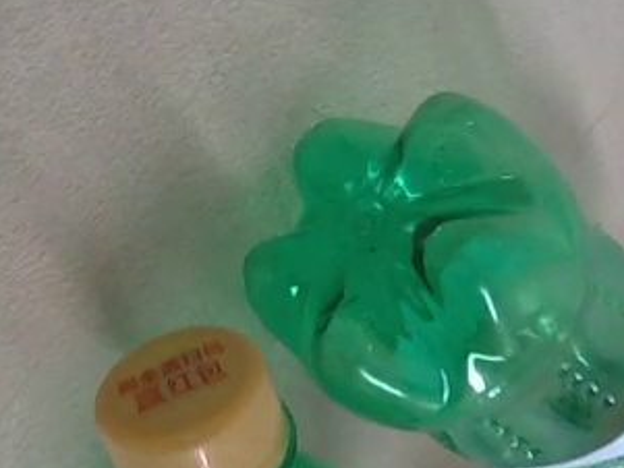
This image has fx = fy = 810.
> What depth does the camera see the yellow cap at (195, 427) at (millimetres)? Use a full sentence.
The yellow cap at (195, 427) lies at roughly 121 mm from the camera.
> What's the 3D distance the yellow cap at (195, 427) to the spot at pixel (216, 44) (millimetres)? Use a full sentence.
The segment joining the yellow cap at (195, 427) and the spot at pixel (216, 44) has a length of 71 mm.
> the depth at the spot at pixel (115, 131) (millimetres)? Use a full sentence.
Along the camera's viewing axis, the spot at pixel (115, 131) is 142 mm out.
> Need depth of the spot at pixel (426, 199) from the camera. In millimetres, please. Use a full sentence.
The spot at pixel (426, 199) sits 140 mm from the camera.
> I'd like the distance from the camera to the spot at pixel (133, 239). In millimetres, please. Use a full sentence.
The distance from the camera to the spot at pixel (133, 239) is 152 mm.
> Estimate the camera's range to the spot at pixel (160, 189). In millimetres, please. Use a full sentence.
The spot at pixel (160, 189) sits 152 mm from the camera.
